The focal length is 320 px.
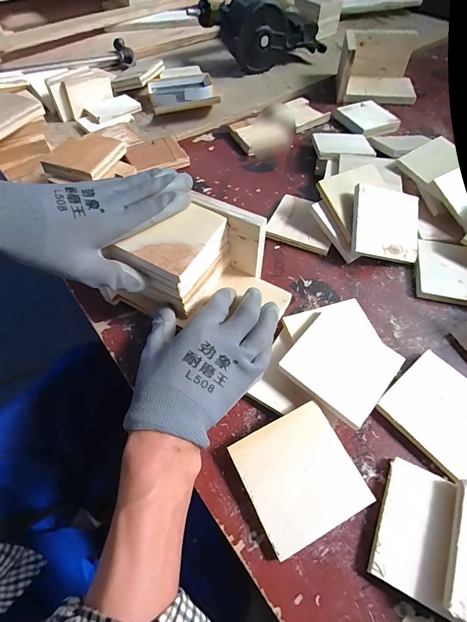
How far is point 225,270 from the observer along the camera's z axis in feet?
1.278

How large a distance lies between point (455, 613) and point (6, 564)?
0.389 m

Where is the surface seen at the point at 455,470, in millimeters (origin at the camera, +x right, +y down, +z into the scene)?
(190, 136, 271)

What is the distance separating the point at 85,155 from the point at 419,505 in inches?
22.28

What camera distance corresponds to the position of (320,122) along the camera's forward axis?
606 mm

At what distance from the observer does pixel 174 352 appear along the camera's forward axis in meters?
0.271

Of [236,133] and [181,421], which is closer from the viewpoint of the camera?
[181,421]

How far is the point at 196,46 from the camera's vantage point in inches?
31.75

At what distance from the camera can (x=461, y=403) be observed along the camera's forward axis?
11.98 inches

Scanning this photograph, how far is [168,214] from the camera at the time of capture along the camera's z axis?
0.319 metres

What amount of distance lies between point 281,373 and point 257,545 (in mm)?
142

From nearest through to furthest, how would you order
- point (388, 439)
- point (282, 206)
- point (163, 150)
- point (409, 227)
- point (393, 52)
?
point (388, 439) < point (409, 227) < point (282, 206) < point (163, 150) < point (393, 52)

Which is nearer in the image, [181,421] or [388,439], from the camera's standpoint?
[181,421]

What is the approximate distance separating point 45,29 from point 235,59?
430 millimetres

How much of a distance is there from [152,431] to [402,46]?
0.856 m

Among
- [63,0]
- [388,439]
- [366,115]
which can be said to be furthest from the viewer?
[63,0]

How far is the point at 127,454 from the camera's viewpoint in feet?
0.774

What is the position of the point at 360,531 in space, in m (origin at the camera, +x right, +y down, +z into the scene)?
(0.104, 0.180, 0.259)

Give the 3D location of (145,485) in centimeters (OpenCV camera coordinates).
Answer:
(-6.3, 12.4, 22.6)

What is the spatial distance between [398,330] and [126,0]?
1.094 metres

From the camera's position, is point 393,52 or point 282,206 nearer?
point 282,206

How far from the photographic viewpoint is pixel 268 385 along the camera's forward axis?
0.311m

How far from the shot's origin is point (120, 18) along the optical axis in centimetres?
78.4
